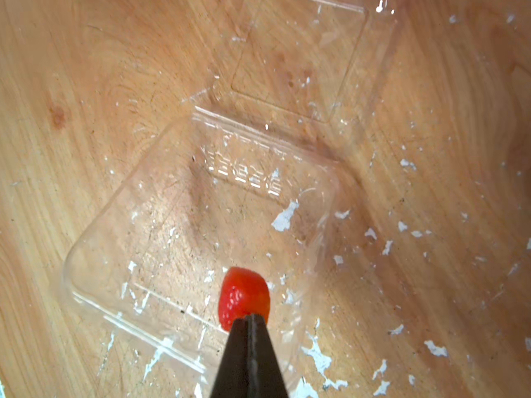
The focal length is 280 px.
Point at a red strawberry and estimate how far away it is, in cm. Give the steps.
Pixel: (243, 297)
Edges: (219, 299), (270, 299)
Span in pixels = 270 − 219 = 51 px
Actual span ≈ 1.9 cm
Distance from the camera = focal length × actual span ÷ span in pixels = 280 × 1.9 ÷ 51 = 10.4 cm
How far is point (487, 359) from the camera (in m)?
0.146
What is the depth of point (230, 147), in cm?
17.9
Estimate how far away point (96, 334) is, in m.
0.187
